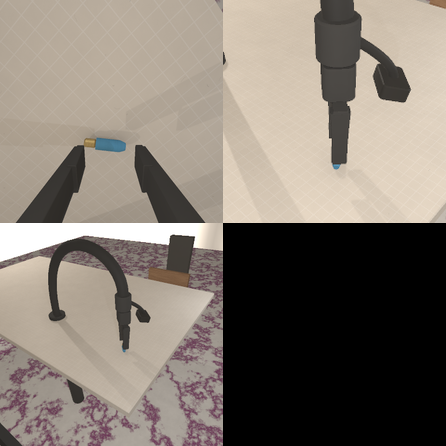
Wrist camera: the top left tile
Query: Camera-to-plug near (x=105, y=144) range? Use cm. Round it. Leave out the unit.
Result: 15
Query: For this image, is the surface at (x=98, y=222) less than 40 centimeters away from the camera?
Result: yes
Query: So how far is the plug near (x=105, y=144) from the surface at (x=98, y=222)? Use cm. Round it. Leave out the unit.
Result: 14
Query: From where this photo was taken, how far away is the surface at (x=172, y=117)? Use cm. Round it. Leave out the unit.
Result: 15
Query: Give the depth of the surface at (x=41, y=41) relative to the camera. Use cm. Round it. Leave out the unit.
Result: 13
